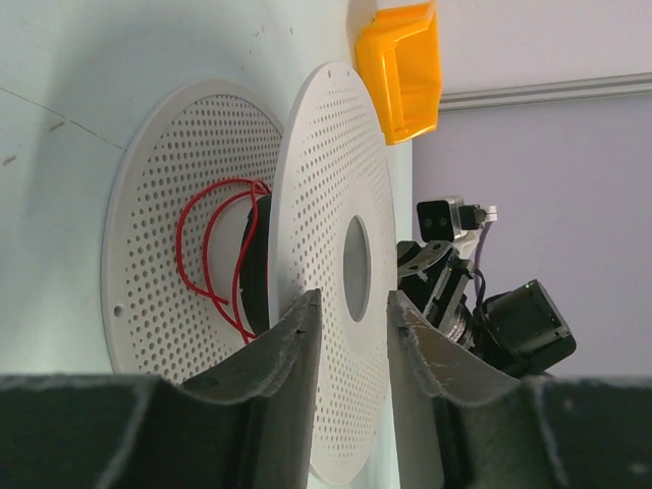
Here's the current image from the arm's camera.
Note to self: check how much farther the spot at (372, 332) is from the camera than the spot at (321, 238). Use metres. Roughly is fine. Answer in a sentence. Along the depth axis, the spot at (372, 332) lies beyond the spot at (321, 238) by 0.07 m.
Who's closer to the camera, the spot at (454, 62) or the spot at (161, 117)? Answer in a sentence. Between the spot at (454, 62) and the spot at (161, 117), the lens is nearest to the spot at (161, 117).
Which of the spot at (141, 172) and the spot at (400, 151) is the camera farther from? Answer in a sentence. For the spot at (141, 172) versus the spot at (400, 151), the deeper object is the spot at (400, 151).
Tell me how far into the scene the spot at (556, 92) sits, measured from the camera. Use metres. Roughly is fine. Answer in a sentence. Looking through the camera, the spot at (556, 92) is about 0.83 m away.
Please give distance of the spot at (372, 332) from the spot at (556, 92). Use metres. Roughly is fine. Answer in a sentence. As the crow flies, the spot at (372, 332) to the spot at (556, 92) is 0.81 m.
